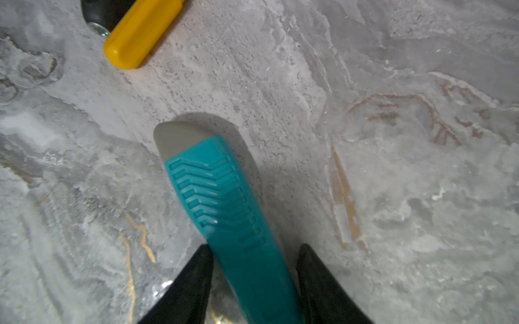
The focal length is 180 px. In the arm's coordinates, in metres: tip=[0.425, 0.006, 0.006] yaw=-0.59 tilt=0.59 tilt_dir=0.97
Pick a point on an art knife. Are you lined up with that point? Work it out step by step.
Art knife: pixel (224, 196)
Going straight down, the gripper lands at: (256, 257)
Error right in the picture ≈ -0.013 m
Error up in the picture ≈ 0.032 m
Picture right, in the arm's axes = (cos(yaw), sin(yaw)) = (cos(-0.59), sin(-0.59)) = (0.831, -0.556)
Picture up, in the arm's axes = (-sin(yaw), cos(yaw)) = (0.556, 0.831)
Move = error right * picture right + error up * picture up = -0.013 * (0.831, -0.556) + 0.032 * (0.556, 0.831) = (0.007, 0.034) m
Target = tip + move = (0.425, 0.006) + (0.007, 0.034) = (0.432, 0.040) m
Length of the move = sqrt(0.007^2 + 0.034^2) = 0.035 m
Lined up (within 0.02 m)? 0.035 >= 0.02, so no
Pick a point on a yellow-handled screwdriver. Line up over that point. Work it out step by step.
Yellow-handled screwdriver: pixel (140, 31)
Going straight down, the gripper lands at: (256, 257)
Error right in the picture ≈ -0.060 m
Error up in the picture ≈ 0.111 m
Picture right, in the arm's axes = (cos(yaw), sin(yaw)) = (cos(-0.59), sin(-0.59)) = (0.831, -0.556)
Picture up, in the arm's axes = (-sin(yaw), cos(yaw)) = (0.556, 0.831)
Move = error right * picture right + error up * picture up = -0.060 * (0.831, -0.556) + 0.111 * (0.556, 0.831) = (0.012, 0.126) m
Target = tip + move = (0.425, 0.006) + (0.012, 0.126) = (0.437, 0.132) m
Length of the move = sqrt(0.012^2 + 0.126^2) = 0.127 m
Already lined up (within 0.02 m)? 0.127 >= 0.02, so no
